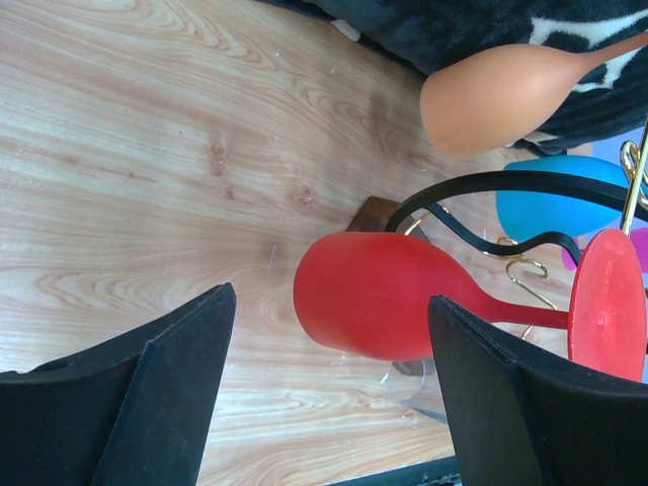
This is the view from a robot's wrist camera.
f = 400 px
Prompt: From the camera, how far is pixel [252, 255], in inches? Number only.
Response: 14

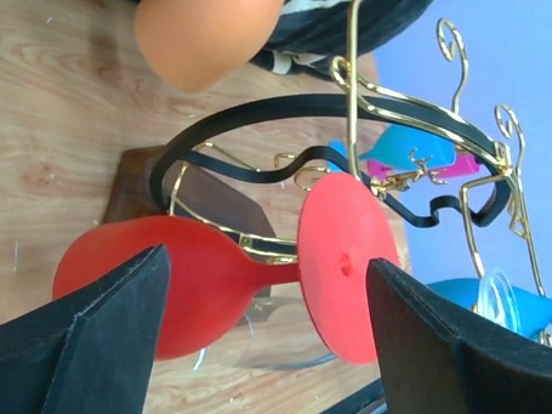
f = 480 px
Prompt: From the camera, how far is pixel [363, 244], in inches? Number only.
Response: 8

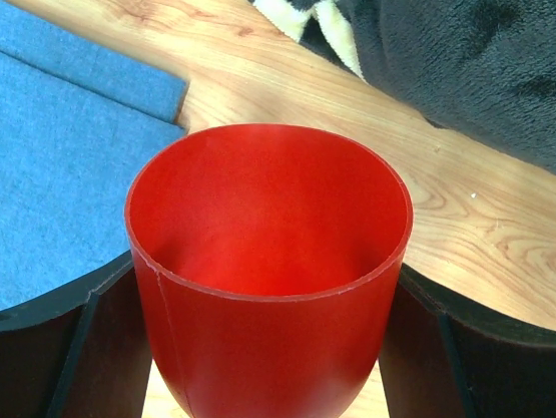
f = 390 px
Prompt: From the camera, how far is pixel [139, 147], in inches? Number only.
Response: 9

